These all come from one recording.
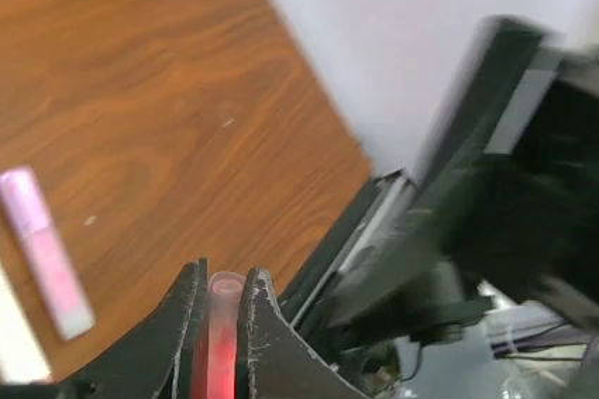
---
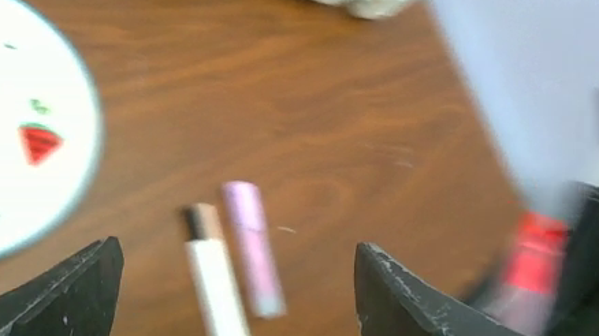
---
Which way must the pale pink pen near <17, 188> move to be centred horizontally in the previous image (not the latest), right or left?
Right

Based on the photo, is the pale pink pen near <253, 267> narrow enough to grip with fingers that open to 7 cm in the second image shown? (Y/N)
Y

